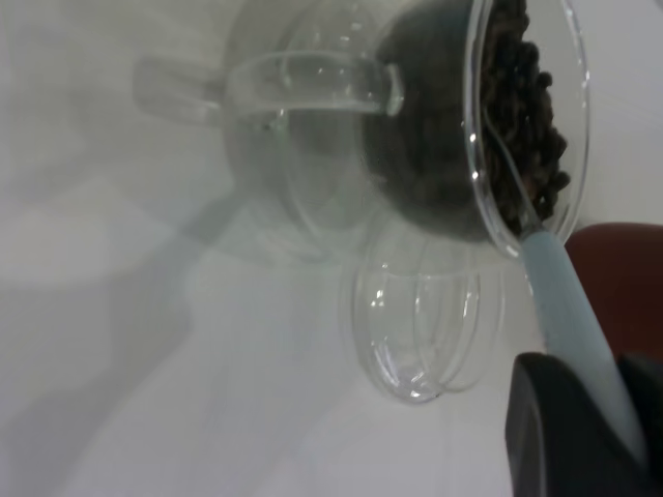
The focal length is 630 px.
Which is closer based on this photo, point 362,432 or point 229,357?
point 229,357

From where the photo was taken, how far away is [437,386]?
298 millimetres

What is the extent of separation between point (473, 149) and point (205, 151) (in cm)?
8.2

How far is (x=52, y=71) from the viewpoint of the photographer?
0.157 metres

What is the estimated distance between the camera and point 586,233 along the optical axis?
0.396m

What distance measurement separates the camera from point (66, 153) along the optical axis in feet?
0.526

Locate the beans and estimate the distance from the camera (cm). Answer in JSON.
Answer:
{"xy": [523, 93], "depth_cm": 19.6}

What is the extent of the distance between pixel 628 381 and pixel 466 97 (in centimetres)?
7.5

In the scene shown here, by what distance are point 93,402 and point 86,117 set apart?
0.074 m

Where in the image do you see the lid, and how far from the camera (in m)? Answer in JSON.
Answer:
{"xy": [424, 331], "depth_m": 0.287}

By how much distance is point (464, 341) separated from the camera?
1.037 ft

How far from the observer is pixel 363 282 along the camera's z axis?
0.252 metres

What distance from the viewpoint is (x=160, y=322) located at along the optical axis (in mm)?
183

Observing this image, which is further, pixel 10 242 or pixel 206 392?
pixel 206 392

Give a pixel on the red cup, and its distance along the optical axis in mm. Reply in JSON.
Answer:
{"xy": [621, 281], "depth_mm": 362}

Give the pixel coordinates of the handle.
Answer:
[569, 300]

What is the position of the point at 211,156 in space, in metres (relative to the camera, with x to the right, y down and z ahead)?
(-0.039, -0.030, 0.194)

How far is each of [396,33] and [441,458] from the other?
0.203m

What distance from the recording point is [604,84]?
1.536 ft

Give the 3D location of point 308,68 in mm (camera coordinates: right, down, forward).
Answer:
(-7, -44, 150)

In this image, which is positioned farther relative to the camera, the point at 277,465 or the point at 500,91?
the point at 277,465
